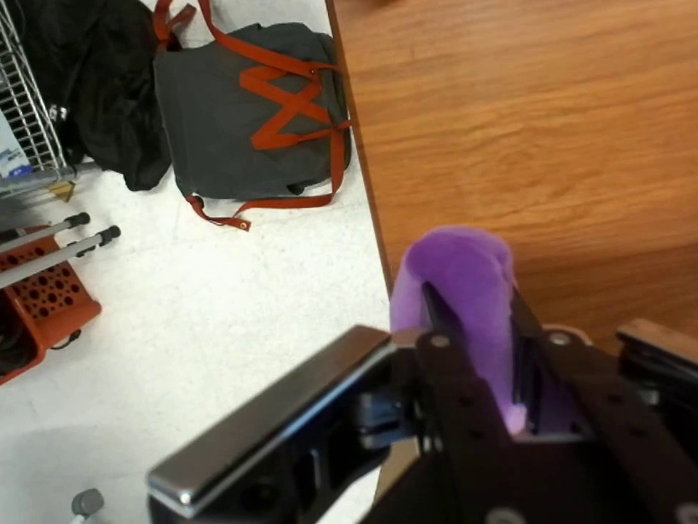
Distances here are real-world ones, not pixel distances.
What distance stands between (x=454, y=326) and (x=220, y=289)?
3.645 ft

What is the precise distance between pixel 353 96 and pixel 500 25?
7.7 cm

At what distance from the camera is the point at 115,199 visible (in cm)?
121.3

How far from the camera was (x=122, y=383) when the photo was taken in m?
1.370

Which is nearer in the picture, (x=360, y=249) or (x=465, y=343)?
(x=465, y=343)

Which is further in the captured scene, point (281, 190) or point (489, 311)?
point (281, 190)

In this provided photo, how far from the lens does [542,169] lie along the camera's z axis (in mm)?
254

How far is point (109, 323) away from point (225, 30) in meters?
0.742

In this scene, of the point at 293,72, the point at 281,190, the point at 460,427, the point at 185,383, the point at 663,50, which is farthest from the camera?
the point at 185,383

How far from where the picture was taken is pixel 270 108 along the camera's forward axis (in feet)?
3.174

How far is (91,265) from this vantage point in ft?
4.222

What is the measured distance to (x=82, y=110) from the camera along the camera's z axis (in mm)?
1120

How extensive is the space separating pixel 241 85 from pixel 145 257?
487 mm

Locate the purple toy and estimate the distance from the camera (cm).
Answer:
(463, 255), 16.2 cm

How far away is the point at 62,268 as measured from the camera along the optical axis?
1.266 m

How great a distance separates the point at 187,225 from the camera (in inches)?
46.47

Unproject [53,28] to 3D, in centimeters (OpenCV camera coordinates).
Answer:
(-58.3, -46.3, 109.4)

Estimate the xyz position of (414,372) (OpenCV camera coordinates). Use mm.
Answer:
(15, 25, 120)
